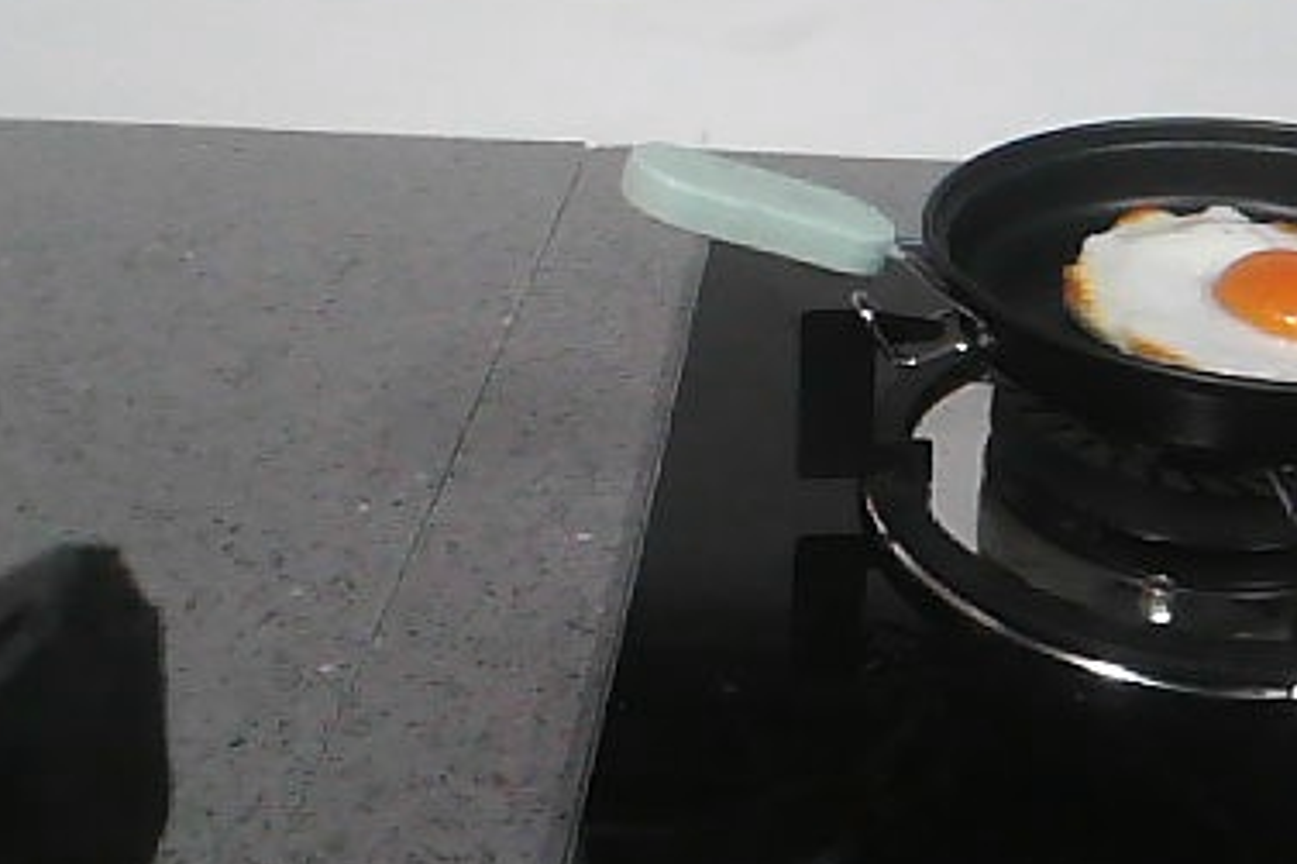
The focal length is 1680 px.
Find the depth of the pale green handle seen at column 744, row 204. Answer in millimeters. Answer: Approximately 372mm.
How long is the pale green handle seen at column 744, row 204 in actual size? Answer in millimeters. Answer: It's 65mm long.
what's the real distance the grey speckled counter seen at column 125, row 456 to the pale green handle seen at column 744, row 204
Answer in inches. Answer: Roughly 9in in a straight line.
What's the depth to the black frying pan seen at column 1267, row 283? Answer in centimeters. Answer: 42cm.
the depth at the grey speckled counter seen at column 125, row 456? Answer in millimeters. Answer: 488mm, roughly.
